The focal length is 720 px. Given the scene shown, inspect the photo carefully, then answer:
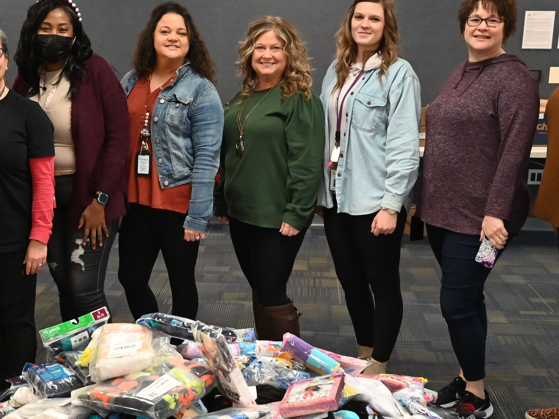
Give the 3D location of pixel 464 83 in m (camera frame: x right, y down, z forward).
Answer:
(0.60, -0.41, 2.48)

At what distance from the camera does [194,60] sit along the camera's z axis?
2.62 m

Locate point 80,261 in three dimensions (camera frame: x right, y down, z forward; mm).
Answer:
(-700, 185, 2481)

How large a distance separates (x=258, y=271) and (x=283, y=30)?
88cm

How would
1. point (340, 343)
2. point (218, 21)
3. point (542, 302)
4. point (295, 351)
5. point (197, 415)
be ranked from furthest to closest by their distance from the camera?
point (218, 21) → point (542, 302) → point (340, 343) → point (295, 351) → point (197, 415)

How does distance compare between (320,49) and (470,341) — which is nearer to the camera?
(470,341)

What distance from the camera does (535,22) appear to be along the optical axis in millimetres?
5680

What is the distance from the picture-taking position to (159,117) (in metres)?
2.54

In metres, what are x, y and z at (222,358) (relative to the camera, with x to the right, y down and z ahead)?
(-0.14, 0.37, 1.76)

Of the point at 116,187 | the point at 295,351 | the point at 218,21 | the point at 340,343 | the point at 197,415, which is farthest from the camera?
the point at 218,21

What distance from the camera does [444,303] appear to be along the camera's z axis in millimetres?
2559

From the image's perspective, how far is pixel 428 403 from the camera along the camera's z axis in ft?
7.63

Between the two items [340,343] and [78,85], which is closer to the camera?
[78,85]

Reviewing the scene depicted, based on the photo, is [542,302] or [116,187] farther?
[542,302]

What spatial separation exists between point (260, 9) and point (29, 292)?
395 cm

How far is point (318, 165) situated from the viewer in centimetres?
263

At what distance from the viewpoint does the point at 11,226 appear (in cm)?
223

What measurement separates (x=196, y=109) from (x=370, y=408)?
1189 mm

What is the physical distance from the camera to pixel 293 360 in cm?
211

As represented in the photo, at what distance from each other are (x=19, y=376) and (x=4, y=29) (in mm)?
4053

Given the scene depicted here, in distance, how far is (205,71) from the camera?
2.62m

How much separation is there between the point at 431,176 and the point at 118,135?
107 centimetres

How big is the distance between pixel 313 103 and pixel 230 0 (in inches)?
134
